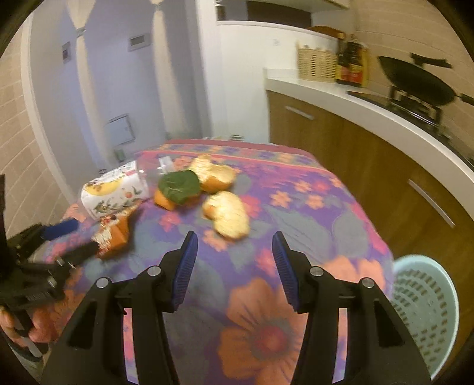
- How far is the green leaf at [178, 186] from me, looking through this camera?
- Roughly 9.3 in.
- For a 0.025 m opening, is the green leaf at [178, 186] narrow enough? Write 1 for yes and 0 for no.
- 0
